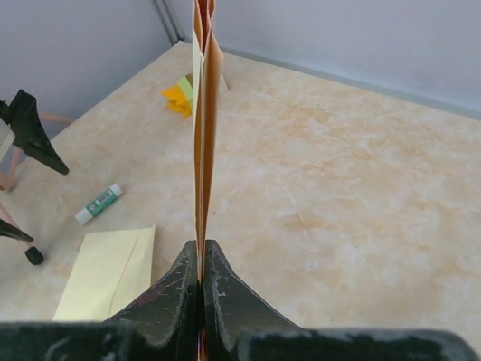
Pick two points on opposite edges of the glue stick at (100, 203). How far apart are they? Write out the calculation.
Physical size ≈ 7.9 cm
Endpoints: (79, 221), (119, 188)
Apparent size = √((119 − 79)² + (221 − 188)²) = 52 px
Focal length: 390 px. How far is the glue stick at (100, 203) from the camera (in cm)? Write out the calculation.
Depth = focal length × physical size / apparent size = 390 × 7.9 / 52 = 59.2 cm
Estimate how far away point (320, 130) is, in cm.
57.7
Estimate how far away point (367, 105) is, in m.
0.58
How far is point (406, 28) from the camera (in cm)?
52.3
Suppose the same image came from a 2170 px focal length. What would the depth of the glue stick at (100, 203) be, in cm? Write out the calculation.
Depth = focal length × physical size / apparent size = 2170 × 7.9 / 52 = 329.7 cm
